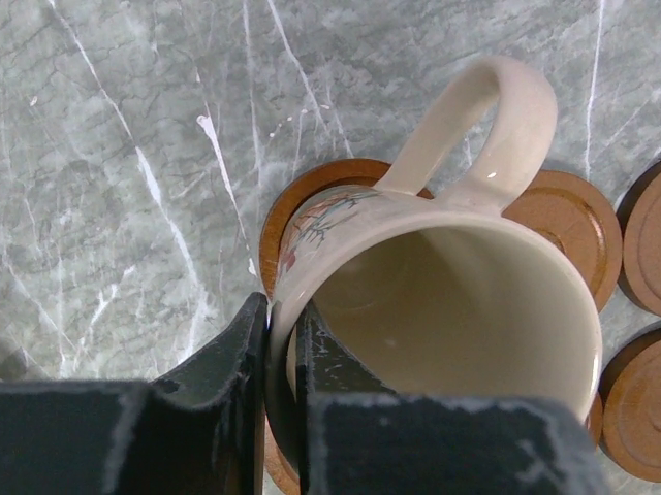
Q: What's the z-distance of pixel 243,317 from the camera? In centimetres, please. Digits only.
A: 11.7
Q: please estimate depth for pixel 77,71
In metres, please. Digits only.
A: 0.223
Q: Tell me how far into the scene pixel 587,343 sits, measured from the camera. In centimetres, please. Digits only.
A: 12.7
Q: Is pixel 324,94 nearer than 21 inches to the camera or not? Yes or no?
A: yes
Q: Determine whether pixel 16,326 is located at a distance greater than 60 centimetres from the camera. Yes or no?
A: no
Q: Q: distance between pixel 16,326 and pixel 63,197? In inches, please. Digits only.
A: 3.1
